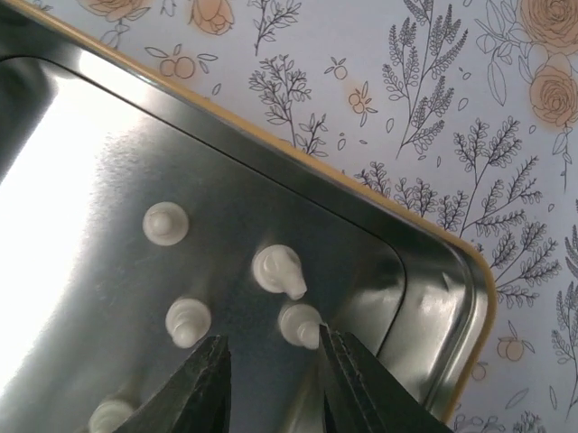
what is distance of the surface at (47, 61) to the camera 5.4 in
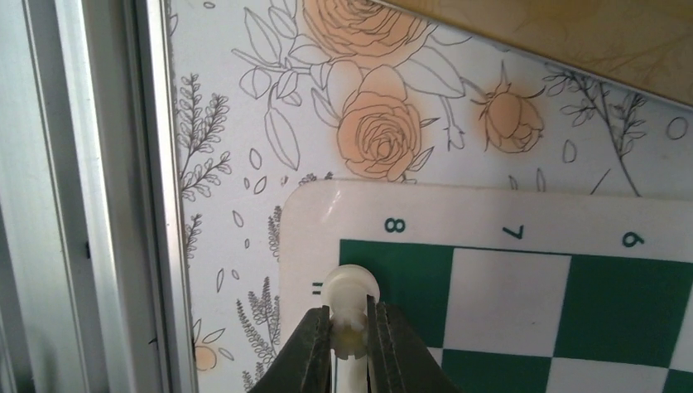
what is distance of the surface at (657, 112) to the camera 4.0 in
